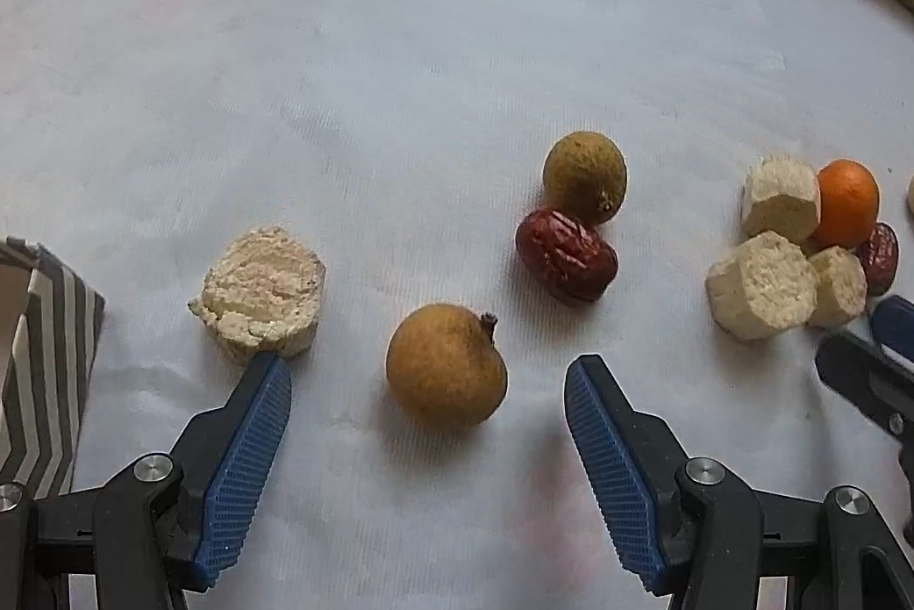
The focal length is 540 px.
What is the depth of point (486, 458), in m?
0.121
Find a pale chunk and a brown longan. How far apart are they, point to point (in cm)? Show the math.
Pale chunk: at (259, 290), depth ≈ 11.6 cm
Brown longan: at (446, 364), depth ≈ 10.5 cm
Gap across the image ≈ 4.3 cm
Depth gap = 11.6 - 10.5 = 1.1 cm
Total distance = √(gap across the image² + depth gap²) = √(4.3² + 1.1²) = 4.4 cm
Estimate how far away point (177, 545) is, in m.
0.063
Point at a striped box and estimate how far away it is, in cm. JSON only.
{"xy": [54, 328], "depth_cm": 9.8}
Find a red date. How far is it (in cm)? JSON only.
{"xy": [565, 257], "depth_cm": 12.7}
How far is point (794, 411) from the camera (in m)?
0.133
